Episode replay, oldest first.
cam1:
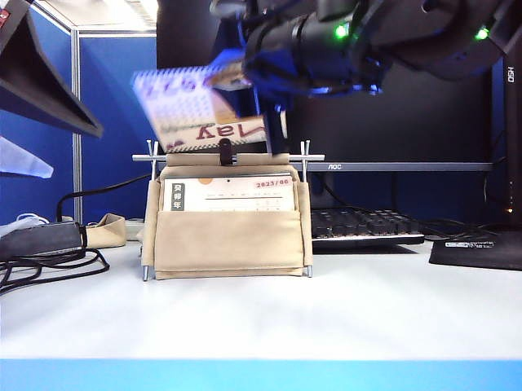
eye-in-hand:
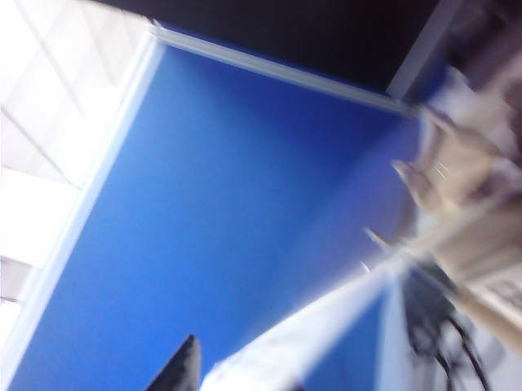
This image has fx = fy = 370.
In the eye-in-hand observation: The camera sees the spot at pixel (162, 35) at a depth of 22.3 inches.
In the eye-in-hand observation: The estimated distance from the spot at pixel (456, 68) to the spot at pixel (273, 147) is 10.1 inches.
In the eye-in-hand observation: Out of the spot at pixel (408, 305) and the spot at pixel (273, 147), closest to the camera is the spot at pixel (408, 305).
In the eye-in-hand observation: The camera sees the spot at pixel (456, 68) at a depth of 15.1 inches.
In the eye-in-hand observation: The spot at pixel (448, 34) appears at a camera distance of 9.8 inches.
